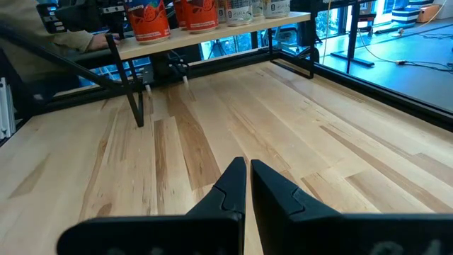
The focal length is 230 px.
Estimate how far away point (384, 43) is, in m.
3.509
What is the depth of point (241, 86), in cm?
57.6
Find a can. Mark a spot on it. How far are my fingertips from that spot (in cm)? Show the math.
Where the fingertips would meet: at (252, 167), depth ~ 10.9 cm
Can: at (146, 14), depth ~ 39.4 cm
Ahead = object depth - fingertip depth = 39.4 - 10.9 = 28.5 cm
Right of the fingertips ~ -15.5 cm
Down from the fingertips ~ -21.5 cm
Distance = sqrt(ahead**2 + right**2 + down**2) = sqrt(28.5**2 + (-15.5)**2 + (-21.5)**2) = 38.9 cm
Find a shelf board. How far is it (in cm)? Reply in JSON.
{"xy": [132, 49], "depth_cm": 40.0}
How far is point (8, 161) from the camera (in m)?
0.421
